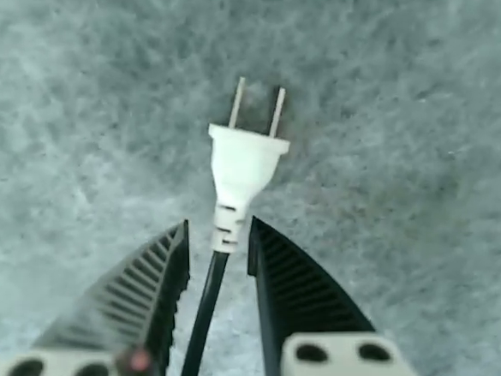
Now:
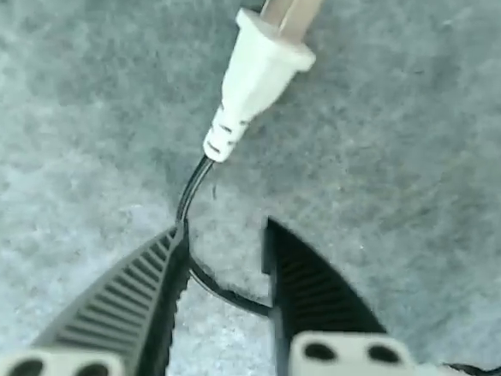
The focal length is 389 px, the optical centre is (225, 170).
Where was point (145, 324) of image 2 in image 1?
on the gripper
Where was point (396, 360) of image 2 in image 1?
on the gripper
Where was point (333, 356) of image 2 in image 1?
on the gripper
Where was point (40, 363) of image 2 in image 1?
on the gripper
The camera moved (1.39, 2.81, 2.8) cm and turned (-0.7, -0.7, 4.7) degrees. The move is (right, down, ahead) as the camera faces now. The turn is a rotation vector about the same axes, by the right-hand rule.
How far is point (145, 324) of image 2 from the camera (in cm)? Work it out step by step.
Same point in image 1: it moves with the camera, so can't triangulate
Estimated depth ≈ 8.3 cm
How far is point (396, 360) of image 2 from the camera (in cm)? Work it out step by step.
Same point in image 1: it moves with the camera, so can't triangulate
Estimated depth ≈ 7.3 cm
